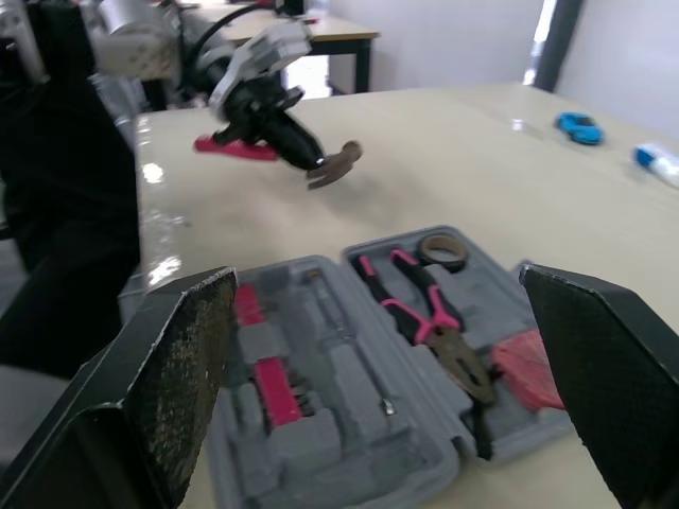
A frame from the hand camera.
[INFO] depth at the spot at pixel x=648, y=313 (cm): 7
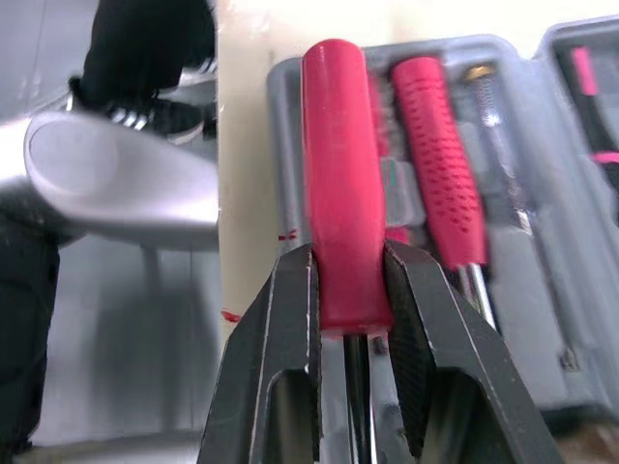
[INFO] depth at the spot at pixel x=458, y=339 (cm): 6
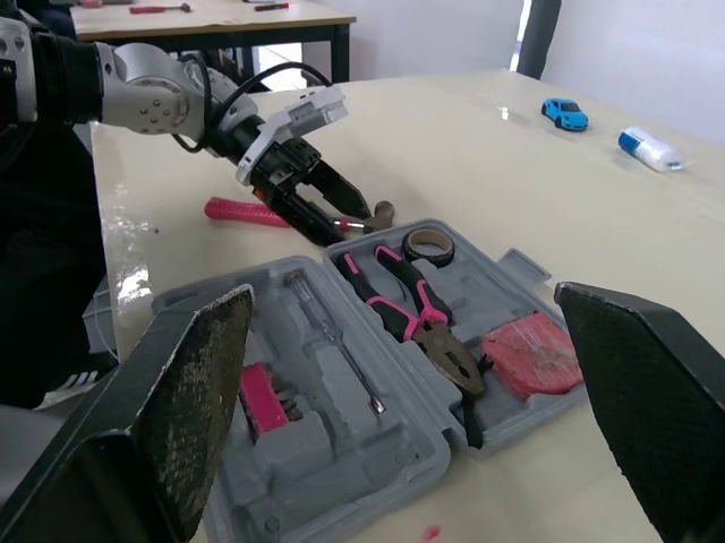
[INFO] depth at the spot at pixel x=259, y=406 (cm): 24
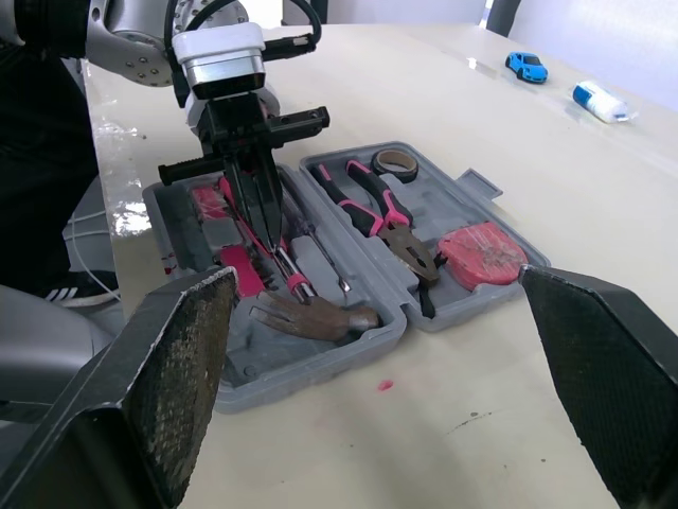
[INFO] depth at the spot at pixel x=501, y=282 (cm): 27
